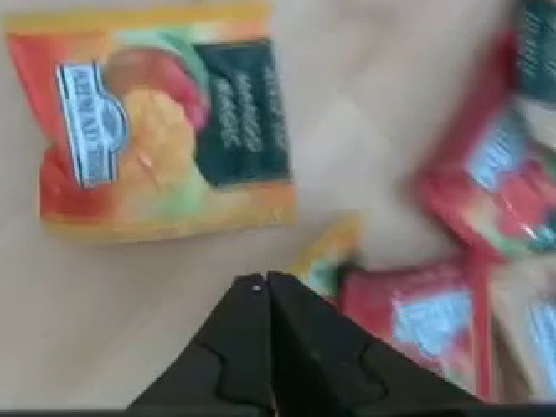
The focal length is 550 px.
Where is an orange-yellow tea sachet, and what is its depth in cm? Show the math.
Position in the image: (149, 81)
Edges: (44, 133), (280, 101)
Size in the image = sqrt((280 - 44)^2 + (133 - 101)^2) = 238 px
Actual size: about 6.7 cm
Depth = focal length * actual size / size in the image = 550 * 6.7 / 238 = 15.5 cm
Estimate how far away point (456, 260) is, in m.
0.165
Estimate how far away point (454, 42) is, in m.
0.175
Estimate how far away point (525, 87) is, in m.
0.167
